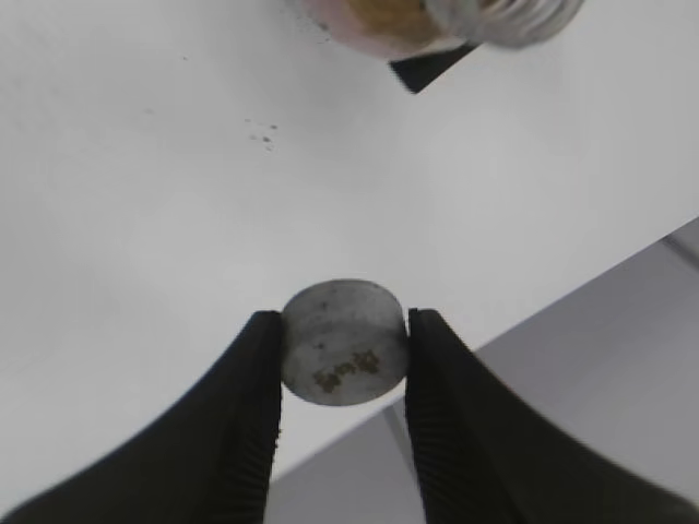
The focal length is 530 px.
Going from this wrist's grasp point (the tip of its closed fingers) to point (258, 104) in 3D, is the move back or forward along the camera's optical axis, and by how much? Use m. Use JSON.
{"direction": "forward", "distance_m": 0.198}

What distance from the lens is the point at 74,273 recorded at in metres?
0.351

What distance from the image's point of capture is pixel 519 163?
0.394 metres

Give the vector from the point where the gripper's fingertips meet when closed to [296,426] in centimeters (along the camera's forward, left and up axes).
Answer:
(38.1, 5.1, -14.6)

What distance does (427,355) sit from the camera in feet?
0.318

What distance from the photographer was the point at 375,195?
0.378m

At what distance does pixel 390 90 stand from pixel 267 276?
160mm

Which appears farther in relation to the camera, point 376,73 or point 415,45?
point 376,73

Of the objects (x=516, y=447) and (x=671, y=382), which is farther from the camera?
(x=671, y=382)

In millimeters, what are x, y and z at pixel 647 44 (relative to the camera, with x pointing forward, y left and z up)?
(363, -198, 133)

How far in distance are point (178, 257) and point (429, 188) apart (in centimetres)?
18.2

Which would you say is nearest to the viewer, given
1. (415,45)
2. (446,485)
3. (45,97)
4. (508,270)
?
(446,485)

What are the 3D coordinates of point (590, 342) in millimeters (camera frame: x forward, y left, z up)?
(583, -257, -108)

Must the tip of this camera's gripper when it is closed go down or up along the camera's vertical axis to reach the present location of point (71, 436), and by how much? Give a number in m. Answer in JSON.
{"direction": "down", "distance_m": 0.130}

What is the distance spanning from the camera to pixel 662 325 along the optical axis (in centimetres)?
57.2

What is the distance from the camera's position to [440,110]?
353 mm

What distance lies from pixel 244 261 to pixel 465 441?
1.059 feet

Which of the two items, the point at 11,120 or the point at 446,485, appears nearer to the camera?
the point at 446,485

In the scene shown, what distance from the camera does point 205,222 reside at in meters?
0.355

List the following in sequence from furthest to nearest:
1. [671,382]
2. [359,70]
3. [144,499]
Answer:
[671,382] → [359,70] → [144,499]

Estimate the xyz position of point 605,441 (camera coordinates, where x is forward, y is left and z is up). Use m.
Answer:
(0.546, -0.256, -0.201)

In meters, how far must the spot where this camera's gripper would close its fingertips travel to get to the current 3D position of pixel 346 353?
0.014

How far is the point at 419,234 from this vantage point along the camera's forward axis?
409 millimetres

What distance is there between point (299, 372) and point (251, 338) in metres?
0.014

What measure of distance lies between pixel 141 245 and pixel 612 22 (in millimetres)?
337

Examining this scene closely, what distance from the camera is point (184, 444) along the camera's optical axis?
0.234 ft
